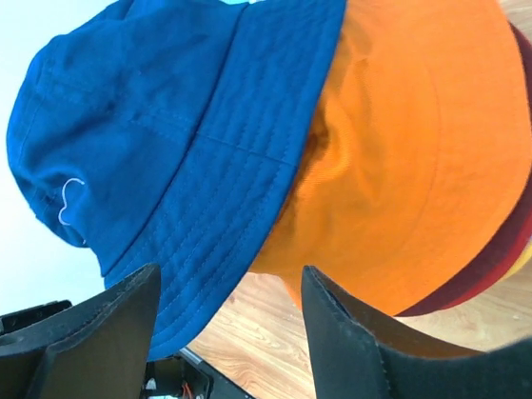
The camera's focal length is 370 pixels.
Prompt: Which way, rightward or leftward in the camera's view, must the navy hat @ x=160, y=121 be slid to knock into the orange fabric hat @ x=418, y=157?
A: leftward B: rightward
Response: B: rightward

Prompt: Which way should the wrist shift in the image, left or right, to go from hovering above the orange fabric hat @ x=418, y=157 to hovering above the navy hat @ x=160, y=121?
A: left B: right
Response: A: left

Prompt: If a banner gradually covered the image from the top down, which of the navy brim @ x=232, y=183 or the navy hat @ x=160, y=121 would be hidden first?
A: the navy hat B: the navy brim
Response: A: the navy hat

